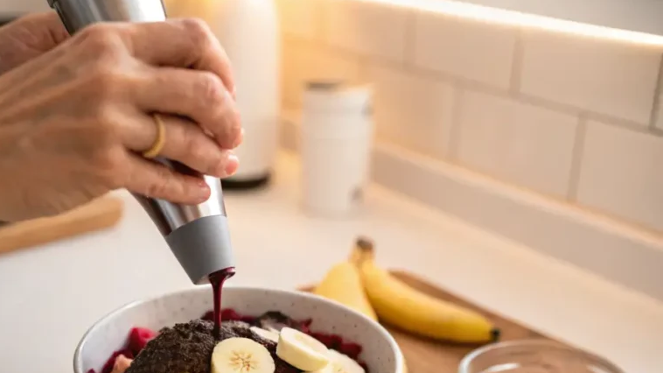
For my lab report, what is the width of the white canister at pixel <336, 146>?
Options: 16 cm | 27 cm | 9 cm | 6 cm

6 cm

What would the white canister at pixel <336, 146> measure tip to tip?
Options: 11 cm | 17 cm

11 cm

The small glass bowl at pixel <527, 359> and the dark acai chunk at pixel <177, 353>: which one is nearer to the camera?
Options: the dark acai chunk | the small glass bowl

the dark acai chunk

what depth is the banana bunch at pixel <400, 302> at
Options: 161 cm | 89 cm

89 cm

